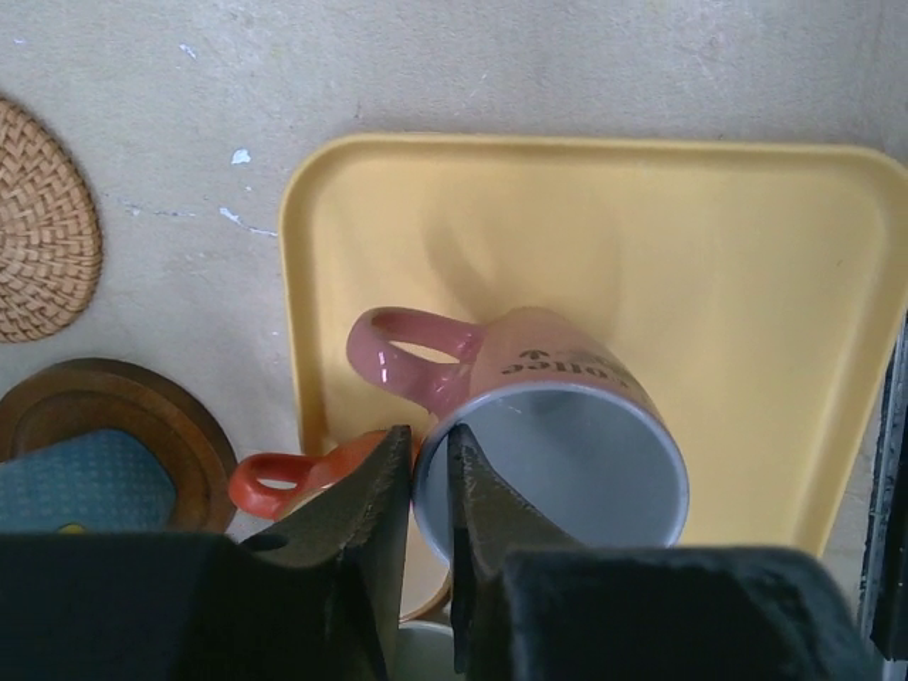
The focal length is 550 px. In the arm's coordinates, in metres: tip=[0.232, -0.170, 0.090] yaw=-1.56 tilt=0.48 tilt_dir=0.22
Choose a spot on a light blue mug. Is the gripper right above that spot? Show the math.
Light blue mug: at (100, 481)
Spot straight below the gripper: (459, 341)
Gap right in the image ≈ -0.128 m
Gap up in the image ≈ -0.044 m
Image right, in the arm's axes = (cos(yaw), sin(yaw)) = (cos(-1.56), sin(-1.56)) = (0.011, -1.000)
Image up, in the arm's axes = (-sin(yaw), cos(yaw)) = (1.000, 0.011)
Move = gap right * image right + gap up * image up = -0.128 * (0.011, -1.000) + (-0.044) * (1.000, 0.011) = (-0.045, 0.128) m
Target = tip + move = (0.232, -0.170) + (-0.045, 0.128) = (0.187, -0.042) m
Length of the move = sqrt((-0.045)^2 + 0.128^2) = 0.136 m
Lined up (within 0.02 m)? 0.136 >= 0.02, so no
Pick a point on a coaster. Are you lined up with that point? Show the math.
Coaster: at (48, 220)
Spot straight below the gripper: (459, 341)
Gap right in the image ≈ -0.155 m
Gap up in the image ≈ 0.046 m
Image right, in the arm's axes = (cos(yaw), sin(yaw)) = (cos(-1.56), sin(-1.56)) = (0.011, -1.000)
Image up, in the arm's axes = (-sin(yaw), cos(yaw)) = (1.000, 0.011)
Move = gap right * image right + gap up * image up = -0.155 * (0.011, -1.000) + 0.046 * (1.000, 0.011) = (0.044, 0.156) m
Target = tip + move = (0.232, -0.170) + (0.044, 0.156) = (0.276, -0.014) m
Length of the move = sqrt(0.044^2 + 0.156^2) = 0.162 m
Lined up (within 0.02 m)? 0.162 >= 0.02, so no
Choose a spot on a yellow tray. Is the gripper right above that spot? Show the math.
Yellow tray: at (739, 270)
Spot straight below the gripper: (459, 341)
Gap right in the image ≈ 0.102 m
Gap up in the image ≈ 0.030 m
Image right, in the arm's axes = (cos(yaw), sin(yaw)) = (cos(-1.56), sin(-1.56)) = (0.011, -1.000)
Image up, in the arm's axes = (-sin(yaw), cos(yaw)) = (1.000, 0.011)
Move = gap right * image right + gap up * image up = 0.102 * (0.011, -1.000) + 0.030 * (1.000, 0.011) = (0.031, -0.102) m
Target = tip + move = (0.232, -0.170) + (0.031, -0.102) = (0.263, -0.272) m
Length of the move = sqrt(0.031^2 + (-0.102)^2) = 0.107 m
Lined up (within 0.02 m)? 0.107 >= 0.02, so no
